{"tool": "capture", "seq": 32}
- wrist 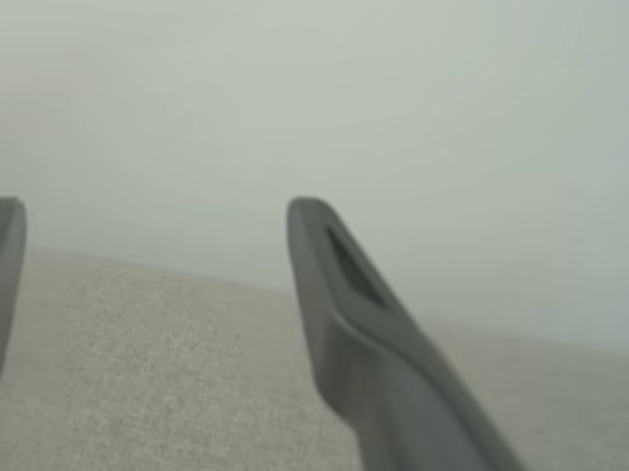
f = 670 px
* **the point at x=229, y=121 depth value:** 50cm
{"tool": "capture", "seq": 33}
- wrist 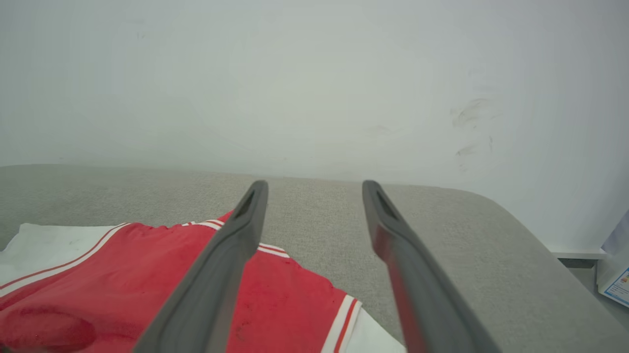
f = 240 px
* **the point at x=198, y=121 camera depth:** 58cm
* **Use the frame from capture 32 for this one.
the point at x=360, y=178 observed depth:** 51cm
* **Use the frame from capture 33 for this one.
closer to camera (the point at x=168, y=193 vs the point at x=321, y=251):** the point at x=321, y=251
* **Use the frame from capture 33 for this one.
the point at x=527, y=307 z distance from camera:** 23cm
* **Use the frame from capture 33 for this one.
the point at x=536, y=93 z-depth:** 49cm
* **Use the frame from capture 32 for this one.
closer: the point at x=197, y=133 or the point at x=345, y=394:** the point at x=345, y=394
